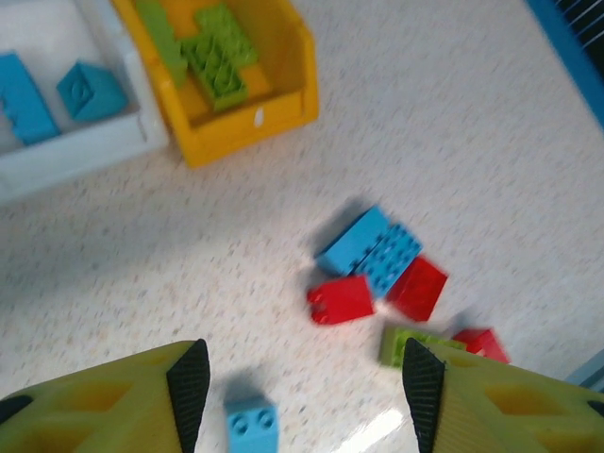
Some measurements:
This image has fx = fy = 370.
Tell me the along-axis distance from the gripper's tips to the blue brick at [343, 255]. [cm]
Approximately 17.5 cm.
Does the end effector have to travel left to line up with the red lego at [343, 299]? Return a boolean.
False
Seen from my wrist camera, is the green lego at [212, 68] above or below my line, and how far, in cm?
5.1 cm up.
